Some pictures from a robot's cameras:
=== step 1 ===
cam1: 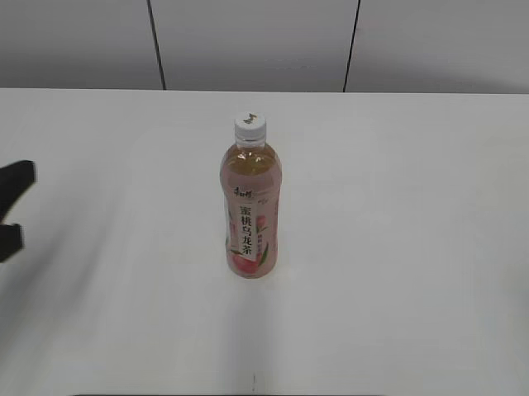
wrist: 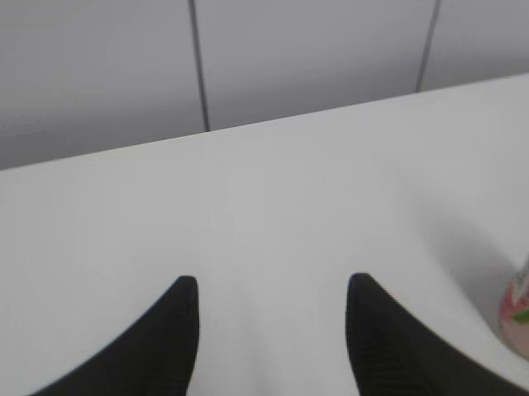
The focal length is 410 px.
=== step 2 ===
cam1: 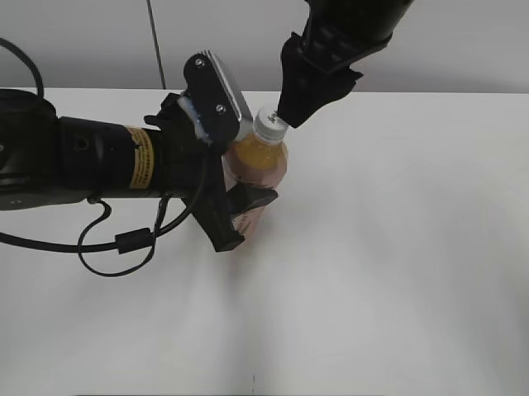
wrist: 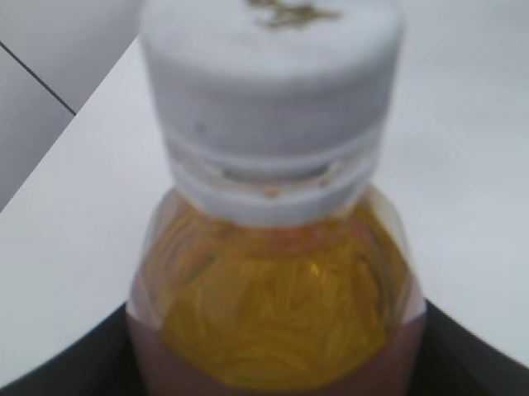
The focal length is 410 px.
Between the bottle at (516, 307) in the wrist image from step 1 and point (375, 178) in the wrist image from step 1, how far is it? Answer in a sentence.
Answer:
The straight-line distance between point (375, 178) in the wrist image from step 1 and the bottle at (516, 307) in the wrist image from step 1 is 21.3cm.
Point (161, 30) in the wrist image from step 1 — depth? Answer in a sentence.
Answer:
The distance from the camera to point (161, 30) in the wrist image from step 1 is 57.5cm.
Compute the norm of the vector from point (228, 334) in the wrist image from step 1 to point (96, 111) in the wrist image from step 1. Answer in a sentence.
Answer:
Point (228, 334) in the wrist image from step 1 and point (96, 111) in the wrist image from step 1 sit about 43.1cm from each other.
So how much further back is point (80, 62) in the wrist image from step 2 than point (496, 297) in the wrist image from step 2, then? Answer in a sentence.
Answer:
Along the optical axis, point (80, 62) in the wrist image from step 2 is offset behind point (496, 297) in the wrist image from step 2 by 34.5cm.
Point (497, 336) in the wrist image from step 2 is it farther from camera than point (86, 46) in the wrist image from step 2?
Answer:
No
